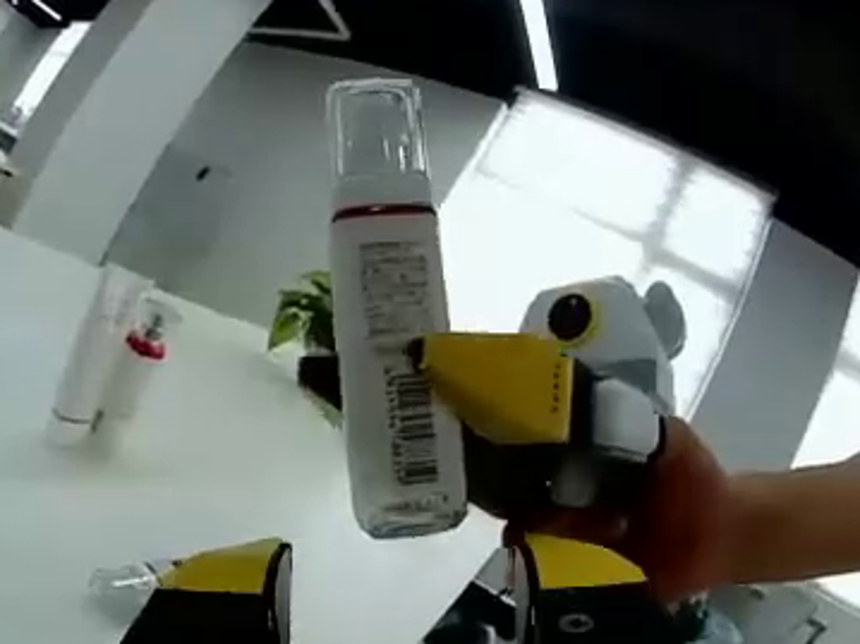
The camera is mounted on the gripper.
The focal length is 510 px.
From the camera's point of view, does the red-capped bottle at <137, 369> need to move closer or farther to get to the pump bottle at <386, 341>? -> closer
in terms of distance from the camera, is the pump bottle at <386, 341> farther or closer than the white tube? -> closer
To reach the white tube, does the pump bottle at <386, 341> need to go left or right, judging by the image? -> left
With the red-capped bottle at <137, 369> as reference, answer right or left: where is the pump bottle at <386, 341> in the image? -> right
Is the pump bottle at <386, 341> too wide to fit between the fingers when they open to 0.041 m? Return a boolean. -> false
